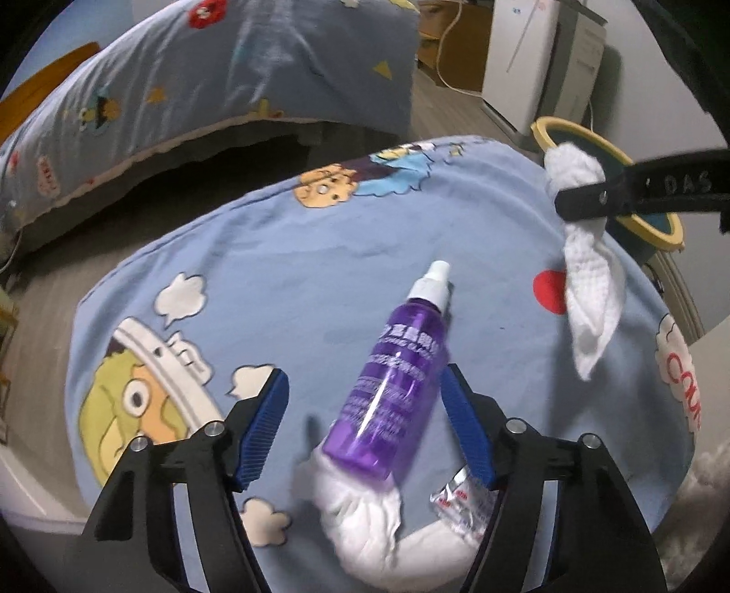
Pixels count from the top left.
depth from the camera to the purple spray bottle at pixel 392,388 11.4 centimetres.
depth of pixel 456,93 100.0 centimetres.
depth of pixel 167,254 19.0 centimetres.
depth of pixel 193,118 35.3 centimetres.
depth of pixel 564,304 16.4 centimetres.
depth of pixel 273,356 15.5 centimetres.
